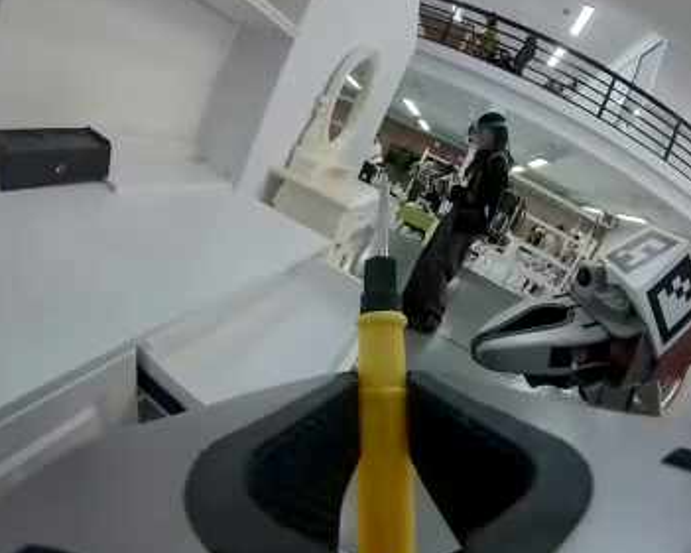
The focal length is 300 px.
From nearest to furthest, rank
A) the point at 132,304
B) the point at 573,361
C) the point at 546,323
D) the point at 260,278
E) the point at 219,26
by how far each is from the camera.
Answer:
the point at 573,361, the point at 546,323, the point at 132,304, the point at 260,278, the point at 219,26

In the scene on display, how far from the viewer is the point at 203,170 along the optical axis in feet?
2.928

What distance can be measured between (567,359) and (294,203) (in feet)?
4.549

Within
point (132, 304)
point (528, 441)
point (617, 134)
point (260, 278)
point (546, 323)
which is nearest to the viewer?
point (528, 441)

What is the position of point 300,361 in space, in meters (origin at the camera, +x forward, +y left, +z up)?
(0.596, 0.091, -0.169)

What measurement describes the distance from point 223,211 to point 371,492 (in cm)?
74.4

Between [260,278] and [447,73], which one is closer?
[260,278]

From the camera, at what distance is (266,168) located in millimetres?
1353

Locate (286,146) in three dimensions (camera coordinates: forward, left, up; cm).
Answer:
(139.5, 30.8, 64.0)

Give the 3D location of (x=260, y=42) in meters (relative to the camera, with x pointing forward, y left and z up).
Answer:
(0.738, 0.284, 0.701)

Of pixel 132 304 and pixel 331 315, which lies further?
pixel 331 315

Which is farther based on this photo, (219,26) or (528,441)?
(219,26)

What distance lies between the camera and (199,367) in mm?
482

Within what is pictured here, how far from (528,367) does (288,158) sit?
4.981ft

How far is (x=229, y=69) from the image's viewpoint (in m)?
0.800

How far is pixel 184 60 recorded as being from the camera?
68.2 cm

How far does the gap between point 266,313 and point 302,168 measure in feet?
3.354

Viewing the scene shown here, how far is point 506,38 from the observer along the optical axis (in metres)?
3.033

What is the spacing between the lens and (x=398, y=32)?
165.2 cm

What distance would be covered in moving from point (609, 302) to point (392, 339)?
208mm

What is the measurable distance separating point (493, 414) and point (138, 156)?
1000 mm

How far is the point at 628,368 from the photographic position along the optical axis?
0.170 meters

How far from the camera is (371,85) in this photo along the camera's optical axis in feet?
5.649
